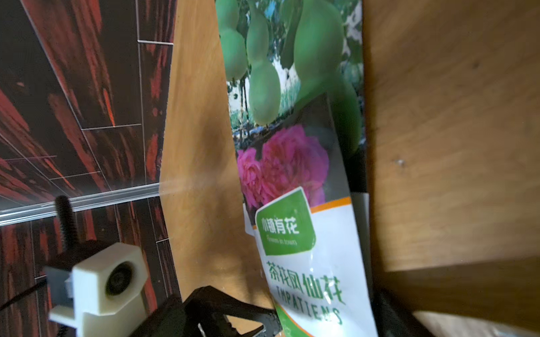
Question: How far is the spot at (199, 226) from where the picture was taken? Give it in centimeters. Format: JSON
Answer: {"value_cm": 36.0}

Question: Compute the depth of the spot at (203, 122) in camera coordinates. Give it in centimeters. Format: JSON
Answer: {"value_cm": 26.4}

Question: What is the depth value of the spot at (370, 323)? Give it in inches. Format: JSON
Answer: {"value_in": 3.4}

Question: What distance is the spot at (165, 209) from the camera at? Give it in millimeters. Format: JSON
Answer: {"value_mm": 738}

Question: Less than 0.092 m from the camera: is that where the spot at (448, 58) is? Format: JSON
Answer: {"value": true}

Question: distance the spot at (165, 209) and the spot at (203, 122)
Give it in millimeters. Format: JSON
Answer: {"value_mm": 572}

